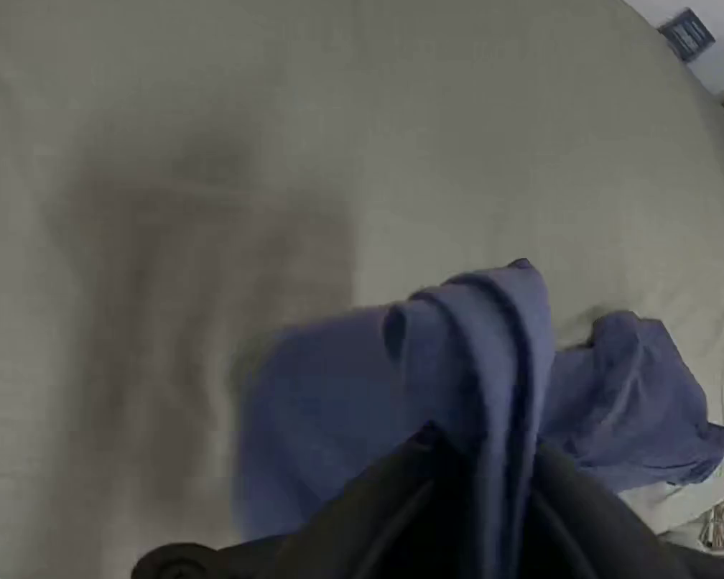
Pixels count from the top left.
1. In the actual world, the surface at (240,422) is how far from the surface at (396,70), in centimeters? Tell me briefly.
Around 28.7 centimeters, point to point.
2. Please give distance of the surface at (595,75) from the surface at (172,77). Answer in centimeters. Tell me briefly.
roughly 54.7 centimeters
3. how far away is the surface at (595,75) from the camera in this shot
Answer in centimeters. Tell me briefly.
The depth is 46.6 centimeters.
